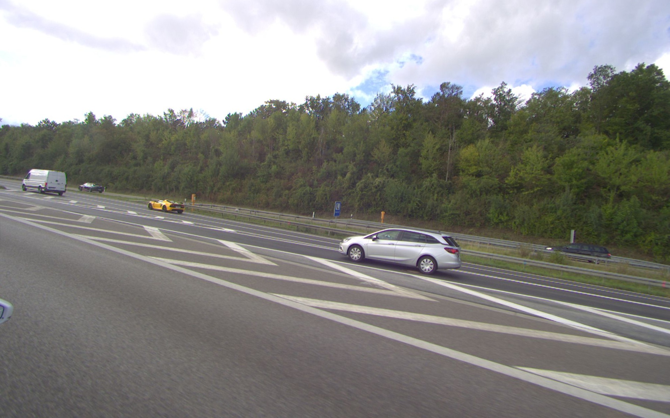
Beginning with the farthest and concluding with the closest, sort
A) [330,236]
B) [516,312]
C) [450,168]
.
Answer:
[450,168] > [330,236] > [516,312]

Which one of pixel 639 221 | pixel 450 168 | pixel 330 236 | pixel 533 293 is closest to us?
pixel 533 293

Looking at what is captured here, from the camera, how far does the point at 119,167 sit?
7103 cm

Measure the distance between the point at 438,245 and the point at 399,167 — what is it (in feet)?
120

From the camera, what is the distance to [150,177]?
65897mm

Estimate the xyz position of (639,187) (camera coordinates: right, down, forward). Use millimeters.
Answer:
(35208, -3491, 40057)

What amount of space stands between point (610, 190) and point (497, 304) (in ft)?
141

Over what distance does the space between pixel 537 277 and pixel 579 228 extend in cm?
2457

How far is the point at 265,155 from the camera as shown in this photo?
65.1 meters

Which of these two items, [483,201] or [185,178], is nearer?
[483,201]

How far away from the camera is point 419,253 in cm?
1207

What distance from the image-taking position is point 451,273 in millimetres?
11634

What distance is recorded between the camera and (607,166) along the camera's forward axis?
37.8 m

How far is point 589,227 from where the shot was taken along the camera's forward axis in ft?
118

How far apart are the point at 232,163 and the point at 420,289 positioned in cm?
5406

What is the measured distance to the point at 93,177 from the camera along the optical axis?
237 feet

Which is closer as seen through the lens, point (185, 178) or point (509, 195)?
point (509, 195)

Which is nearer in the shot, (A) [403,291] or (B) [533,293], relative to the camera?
(A) [403,291]

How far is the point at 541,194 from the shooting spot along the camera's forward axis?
4069cm

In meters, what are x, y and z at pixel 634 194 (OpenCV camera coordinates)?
(32.97, -2.59, 38.12)

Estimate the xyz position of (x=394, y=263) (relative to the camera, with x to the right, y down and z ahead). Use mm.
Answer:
(2297, 1743, 13652)

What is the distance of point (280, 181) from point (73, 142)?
58518 mm

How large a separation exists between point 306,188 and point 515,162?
98.4 feet
